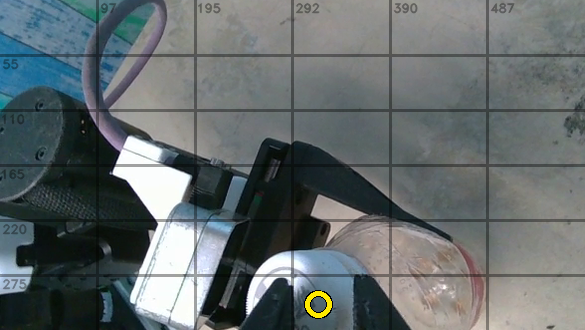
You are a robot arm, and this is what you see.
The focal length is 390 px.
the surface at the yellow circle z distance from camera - 0.097 m
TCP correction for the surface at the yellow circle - 0.001 m left and 0.003 m down
